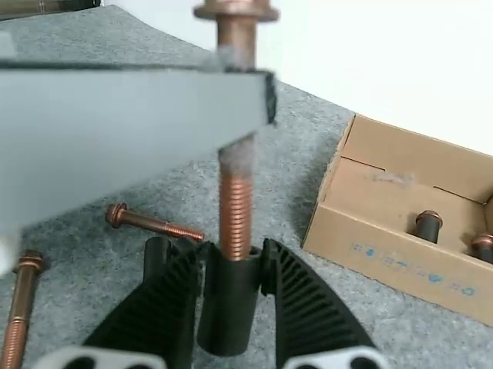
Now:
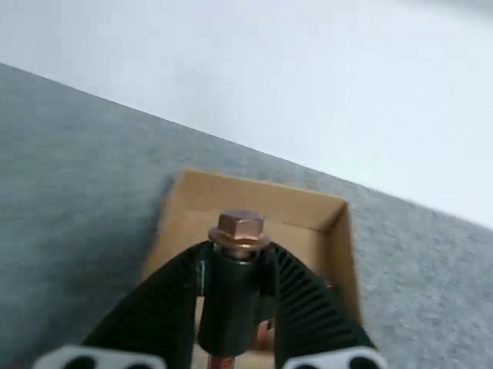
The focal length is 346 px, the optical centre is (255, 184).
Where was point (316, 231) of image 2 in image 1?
[471, 201]
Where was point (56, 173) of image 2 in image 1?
hidden
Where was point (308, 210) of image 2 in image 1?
[468, 175]
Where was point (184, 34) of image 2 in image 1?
[364, 14]
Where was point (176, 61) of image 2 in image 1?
[349, 40]
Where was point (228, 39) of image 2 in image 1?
[406, 18]
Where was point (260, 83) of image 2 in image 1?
[428, 61]
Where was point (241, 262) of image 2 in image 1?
moved
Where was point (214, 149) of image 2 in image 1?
hidden
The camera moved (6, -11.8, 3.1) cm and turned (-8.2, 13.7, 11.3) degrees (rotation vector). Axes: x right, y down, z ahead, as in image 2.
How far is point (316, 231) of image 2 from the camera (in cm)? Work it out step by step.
In image 1: (471, 201)
Lens distortion: small
With the camera's turn undone = (471, 201) rotated by (8.2, -13.7, -11.3) degrees = (366, 121)
Disparity in y = 121 − 231 = -110 px
Pixels from centre = 121 − 184 = -63 px
Depth = (focal length × move down − pixels from centre × move ahead) / disparity = (346 × (-11.8) − (-63) × 3.1) / (-110) = (-4082.8 − (-195.3)) / (-110) = -3887.5 / (-110) = 35.3 cm
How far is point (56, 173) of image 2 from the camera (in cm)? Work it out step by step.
In image 1: hidden, so can't triangulate
Depth by eye ≈ 35.8 cm
